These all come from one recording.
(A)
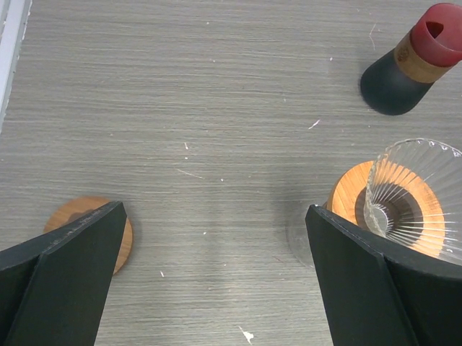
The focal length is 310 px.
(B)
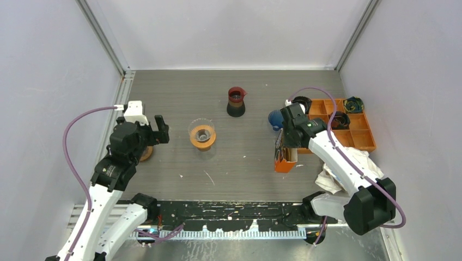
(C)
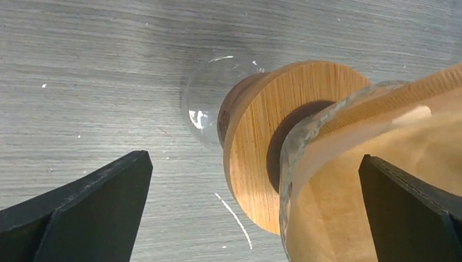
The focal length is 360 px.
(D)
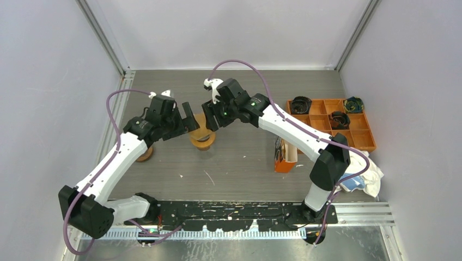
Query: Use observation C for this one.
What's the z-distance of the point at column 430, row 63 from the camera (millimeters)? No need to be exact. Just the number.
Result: 391
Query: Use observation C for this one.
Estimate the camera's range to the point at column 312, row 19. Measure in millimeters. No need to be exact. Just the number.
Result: 330
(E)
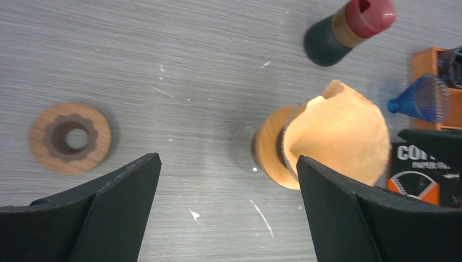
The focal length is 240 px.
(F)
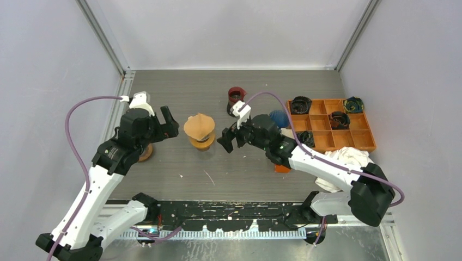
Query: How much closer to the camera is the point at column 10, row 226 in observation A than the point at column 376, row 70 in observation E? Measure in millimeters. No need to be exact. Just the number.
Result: 153
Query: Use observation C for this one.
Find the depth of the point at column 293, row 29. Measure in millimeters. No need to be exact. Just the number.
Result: 326
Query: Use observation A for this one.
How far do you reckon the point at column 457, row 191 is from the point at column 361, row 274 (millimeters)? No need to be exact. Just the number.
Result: 206
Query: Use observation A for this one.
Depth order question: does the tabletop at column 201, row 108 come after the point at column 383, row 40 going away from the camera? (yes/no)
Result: No
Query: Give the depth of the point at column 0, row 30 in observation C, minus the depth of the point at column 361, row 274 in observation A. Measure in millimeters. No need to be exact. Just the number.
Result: 163
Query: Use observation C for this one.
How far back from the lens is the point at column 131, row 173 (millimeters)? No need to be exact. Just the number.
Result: 131
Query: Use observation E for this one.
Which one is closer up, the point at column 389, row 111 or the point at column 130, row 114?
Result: point at column 130, row 114
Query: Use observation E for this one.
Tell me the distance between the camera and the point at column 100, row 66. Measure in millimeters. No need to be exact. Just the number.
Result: 363
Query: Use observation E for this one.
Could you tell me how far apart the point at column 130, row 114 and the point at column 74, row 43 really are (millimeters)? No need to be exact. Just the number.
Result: 135
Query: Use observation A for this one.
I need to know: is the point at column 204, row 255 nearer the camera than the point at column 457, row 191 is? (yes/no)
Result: No
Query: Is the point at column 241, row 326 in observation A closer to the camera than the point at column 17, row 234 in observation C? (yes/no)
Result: No
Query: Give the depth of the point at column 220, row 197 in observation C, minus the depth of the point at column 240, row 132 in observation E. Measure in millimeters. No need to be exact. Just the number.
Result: -66
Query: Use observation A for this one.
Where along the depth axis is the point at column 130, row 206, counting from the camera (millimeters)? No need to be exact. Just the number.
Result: 385
